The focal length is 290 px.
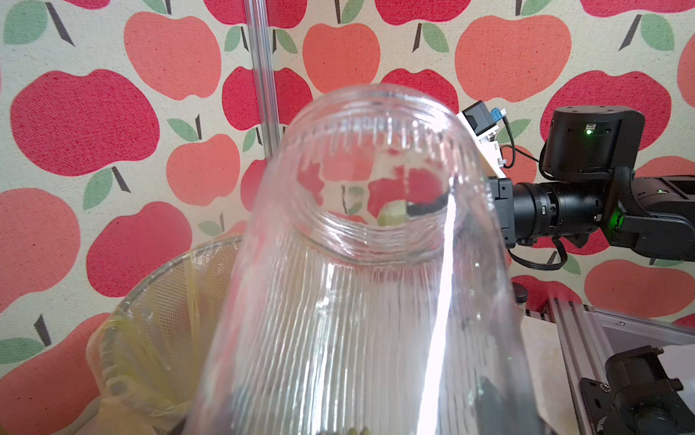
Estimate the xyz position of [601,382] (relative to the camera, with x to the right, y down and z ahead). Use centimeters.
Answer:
(43.7, 26.5, 47.4)

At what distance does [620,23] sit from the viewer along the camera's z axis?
0.453 meters

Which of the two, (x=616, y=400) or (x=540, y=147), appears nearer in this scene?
(x=616, y=400)

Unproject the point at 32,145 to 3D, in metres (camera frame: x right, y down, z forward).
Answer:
(-0.409, -0.086, 0.400)

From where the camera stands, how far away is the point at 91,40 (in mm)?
447

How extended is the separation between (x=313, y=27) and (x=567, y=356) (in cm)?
81.3

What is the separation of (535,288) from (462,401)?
76.1 centimetres

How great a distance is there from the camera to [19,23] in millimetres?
382

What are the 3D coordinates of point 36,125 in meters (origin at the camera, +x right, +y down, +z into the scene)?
(-0.405, -0.111, 0.401)

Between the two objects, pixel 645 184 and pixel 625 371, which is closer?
pixel 645 184

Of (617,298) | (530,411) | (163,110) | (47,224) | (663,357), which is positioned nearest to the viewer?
(530,411)

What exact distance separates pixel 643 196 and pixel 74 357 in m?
0.750

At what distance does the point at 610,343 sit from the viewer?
555mm

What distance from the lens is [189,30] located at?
0.576 meters

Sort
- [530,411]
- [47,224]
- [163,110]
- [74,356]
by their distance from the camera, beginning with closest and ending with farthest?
1. [530,411]
2. [47,224]
3. [74,356]
4. [163,110]

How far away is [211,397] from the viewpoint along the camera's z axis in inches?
2.45

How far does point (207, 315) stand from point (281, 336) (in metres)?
0.358

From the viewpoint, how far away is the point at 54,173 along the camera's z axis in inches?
16.66

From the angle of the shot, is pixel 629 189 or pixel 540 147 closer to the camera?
pixel 629 189

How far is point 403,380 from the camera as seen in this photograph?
0.061 metres

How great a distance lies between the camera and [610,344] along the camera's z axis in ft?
1.821

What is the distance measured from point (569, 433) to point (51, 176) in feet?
2.700

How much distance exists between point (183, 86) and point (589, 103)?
74.7 centimetres
